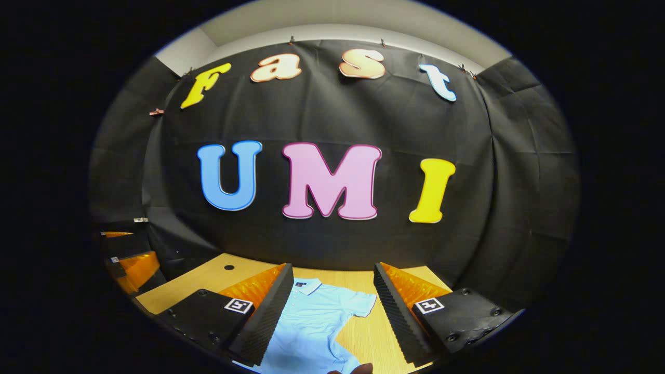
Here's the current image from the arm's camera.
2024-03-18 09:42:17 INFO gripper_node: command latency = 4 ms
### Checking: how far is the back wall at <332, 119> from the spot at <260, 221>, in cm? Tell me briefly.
Looks like 53.7 cm.

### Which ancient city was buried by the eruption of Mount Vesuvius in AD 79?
Pompeii was buried by the eruption of Mount Vesuvius in AD 79.

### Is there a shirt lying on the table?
Yes, there is.

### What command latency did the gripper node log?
The gripper node logged a command latency of 4 ms.

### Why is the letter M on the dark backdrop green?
It's pink, not green.

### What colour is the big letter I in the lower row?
The letter I is yellow.

